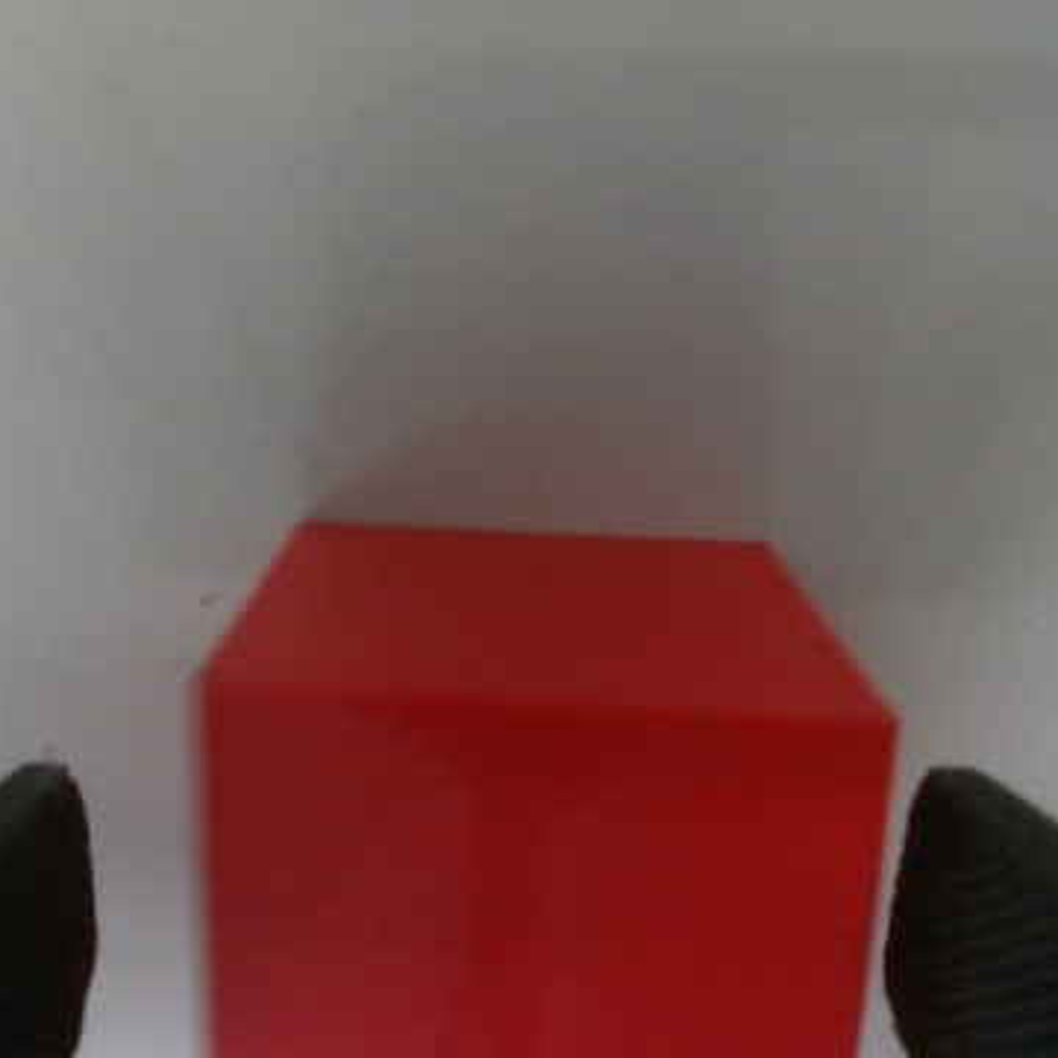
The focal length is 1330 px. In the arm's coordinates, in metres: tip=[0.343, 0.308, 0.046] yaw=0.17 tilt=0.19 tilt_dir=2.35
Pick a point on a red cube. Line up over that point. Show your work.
Red cube: pixel (545, 780)
Spot straight below the gripper: (486, 881)
Gap right in the picture ≈ 0.006 m
Gap up in the picture ≈ 0.015 m
Picture right, in the arm's axes = (cos(yaw), sin(yaw)) = (cos(0.17), sin(0.17)) = (0.986, 0.169)
Picture up, in the arm's axes = (-sin(yaw), cos(yaw)) = (-0.169, 0.986)
Move = gap right × picture right + gap up × picture up = 0.006 × (0.986, 0.169) + 0.015 × (-0.169, 0.986) = (0.003, 0.016) m
Goal = tip + move = (0.343, 0.308) + (0.003, 0.016) = (0.346, 0.324) m
Distance to move = √(0.003² + 0.016²) = 0.016 m
Lined up before moving (within 0.02 m)? 0.016 < 0.02, so yes
